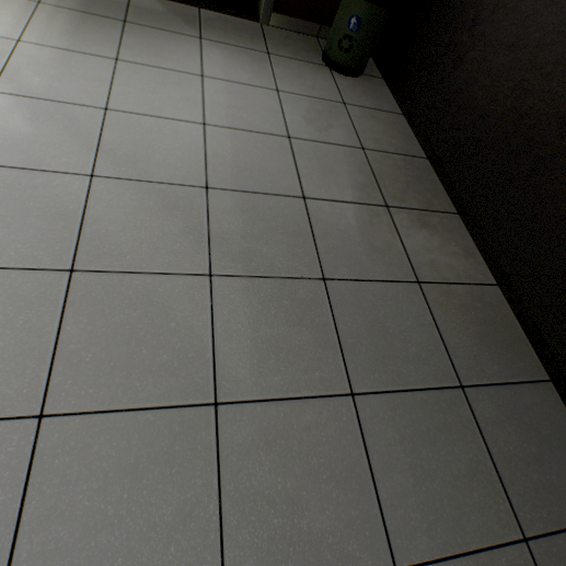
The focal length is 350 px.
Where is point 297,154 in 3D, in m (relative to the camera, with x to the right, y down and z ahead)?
(0.08, -0.74, 2.00)

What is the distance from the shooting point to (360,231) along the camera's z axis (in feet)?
5.92

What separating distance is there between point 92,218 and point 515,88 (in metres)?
2.24

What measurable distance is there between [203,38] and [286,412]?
2.56 meters

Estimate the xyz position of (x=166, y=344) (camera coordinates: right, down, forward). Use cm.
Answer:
(-40, 21, 121)

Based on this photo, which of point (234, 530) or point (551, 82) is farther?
point (551, 82)

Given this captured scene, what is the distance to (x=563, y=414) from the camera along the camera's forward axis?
5.10 ft

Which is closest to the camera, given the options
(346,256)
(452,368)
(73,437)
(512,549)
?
(73,437)

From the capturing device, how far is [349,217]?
184cm

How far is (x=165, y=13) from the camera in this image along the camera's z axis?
96.8 inches

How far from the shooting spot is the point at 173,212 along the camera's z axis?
1518 millimetres

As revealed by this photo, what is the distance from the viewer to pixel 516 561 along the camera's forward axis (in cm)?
118

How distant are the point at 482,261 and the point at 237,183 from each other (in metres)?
1.39

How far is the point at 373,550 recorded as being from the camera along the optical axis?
1076mm

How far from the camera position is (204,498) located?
3.32 ft

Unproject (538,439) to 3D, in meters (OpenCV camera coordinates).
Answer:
(1.01, 0.62, 1.45)

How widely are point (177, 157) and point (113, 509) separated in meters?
1.46

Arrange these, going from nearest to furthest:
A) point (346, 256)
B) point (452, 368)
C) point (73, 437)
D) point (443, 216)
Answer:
point (73, 437) → point (452, 368) → point (346, 256) → point (443, 216)

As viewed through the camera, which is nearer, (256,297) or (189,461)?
(189,461)

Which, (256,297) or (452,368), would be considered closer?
(256,297)

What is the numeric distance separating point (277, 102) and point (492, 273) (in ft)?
5.39

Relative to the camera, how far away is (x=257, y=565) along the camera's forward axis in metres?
0.97

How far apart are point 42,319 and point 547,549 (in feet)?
6.04
